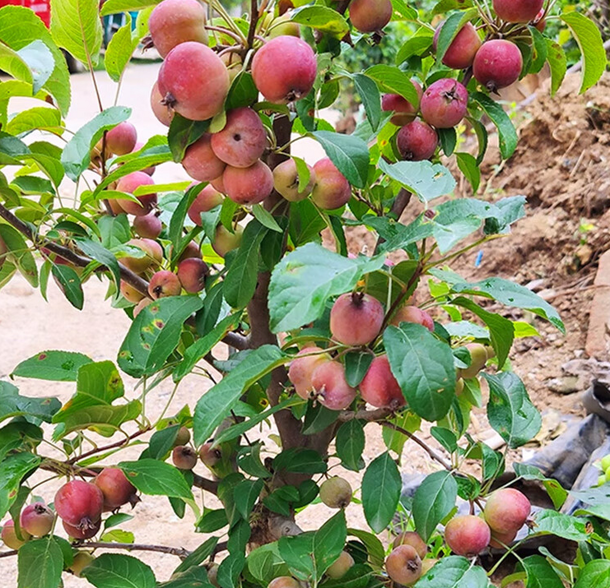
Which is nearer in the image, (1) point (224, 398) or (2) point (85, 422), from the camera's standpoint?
(1) point (224, 398)

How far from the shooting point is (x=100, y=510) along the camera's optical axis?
663 mm

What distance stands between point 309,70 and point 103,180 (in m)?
0.28

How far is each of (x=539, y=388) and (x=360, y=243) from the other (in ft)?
3.33

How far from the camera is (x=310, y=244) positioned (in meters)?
0.47

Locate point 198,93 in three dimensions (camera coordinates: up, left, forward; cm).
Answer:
(13, 7, 47)

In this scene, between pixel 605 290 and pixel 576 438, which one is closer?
pixel 576 438

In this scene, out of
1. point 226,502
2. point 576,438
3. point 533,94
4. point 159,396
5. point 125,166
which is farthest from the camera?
point 533,94

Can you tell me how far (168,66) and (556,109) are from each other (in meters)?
2.41

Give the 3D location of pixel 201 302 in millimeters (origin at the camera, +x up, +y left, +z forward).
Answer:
(-8, 97, 661)

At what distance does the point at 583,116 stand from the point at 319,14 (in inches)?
90.4

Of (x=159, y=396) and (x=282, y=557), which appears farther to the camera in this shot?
(x=159, y=396)

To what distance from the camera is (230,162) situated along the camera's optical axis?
50cm

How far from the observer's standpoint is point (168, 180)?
140 inches

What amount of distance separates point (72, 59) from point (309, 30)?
731 centimetres

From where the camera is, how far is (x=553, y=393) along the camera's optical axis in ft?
6.21

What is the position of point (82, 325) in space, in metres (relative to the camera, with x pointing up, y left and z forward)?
(-0.11, 0.75, 2.37)

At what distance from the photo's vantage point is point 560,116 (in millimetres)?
2582

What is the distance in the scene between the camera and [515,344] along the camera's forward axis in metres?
2.13

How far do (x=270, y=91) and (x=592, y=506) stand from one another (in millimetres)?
502

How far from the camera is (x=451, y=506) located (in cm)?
63

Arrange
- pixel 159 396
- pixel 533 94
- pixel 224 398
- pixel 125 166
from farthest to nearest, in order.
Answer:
pixel 533 94 > pixel 159 396 > pixel 125 166 > pixel 224 398

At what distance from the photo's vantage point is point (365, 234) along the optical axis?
2781 mm
